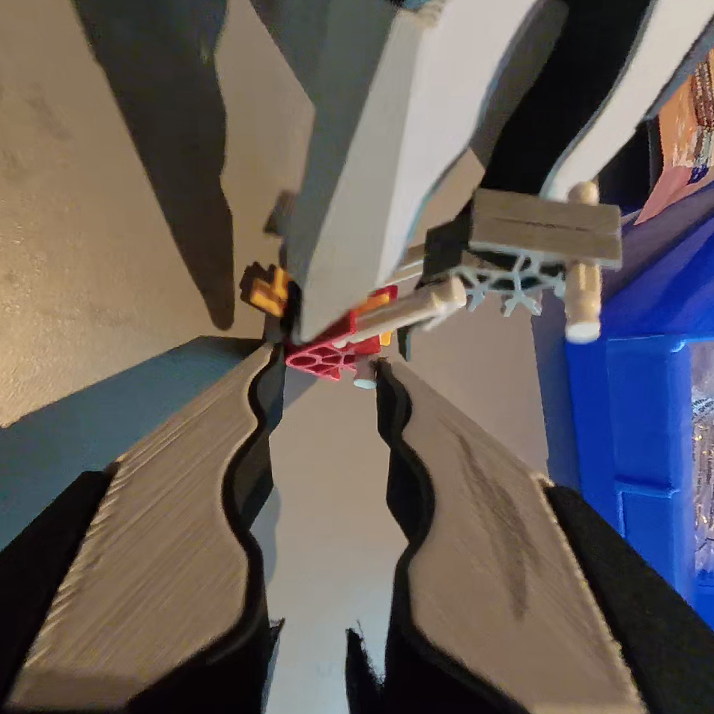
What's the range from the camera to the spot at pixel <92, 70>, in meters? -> about 0.121 m
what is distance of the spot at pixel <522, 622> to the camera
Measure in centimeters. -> about 6.9 cm
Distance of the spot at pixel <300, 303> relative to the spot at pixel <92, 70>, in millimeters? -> about 59 mm
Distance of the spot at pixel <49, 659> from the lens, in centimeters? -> about 6.3 cm
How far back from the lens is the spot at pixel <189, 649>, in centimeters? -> about 6.4 cm
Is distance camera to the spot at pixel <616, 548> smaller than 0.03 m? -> no
